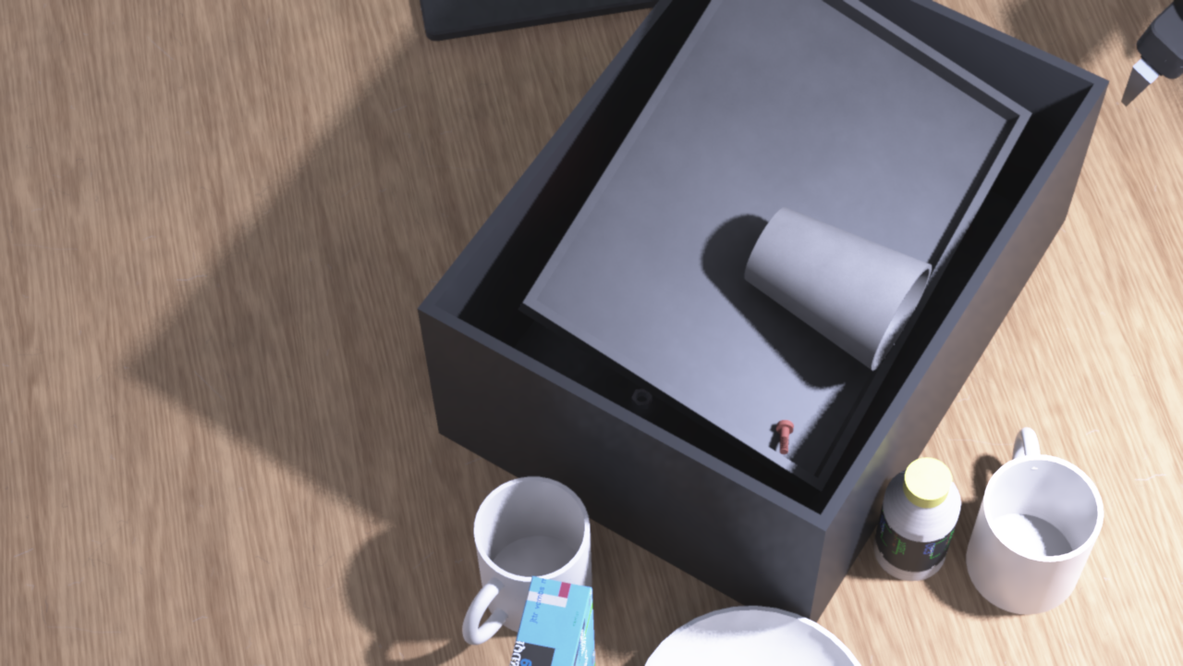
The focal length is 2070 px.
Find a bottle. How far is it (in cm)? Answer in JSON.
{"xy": [917, 521], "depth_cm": 134.9}
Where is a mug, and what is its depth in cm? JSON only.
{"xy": [525, 546], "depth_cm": 143.0}
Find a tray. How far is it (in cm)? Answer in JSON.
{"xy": [716, 182], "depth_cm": 140.6}
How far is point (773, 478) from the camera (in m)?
1.455
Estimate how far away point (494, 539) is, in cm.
140.6
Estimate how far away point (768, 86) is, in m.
1.429
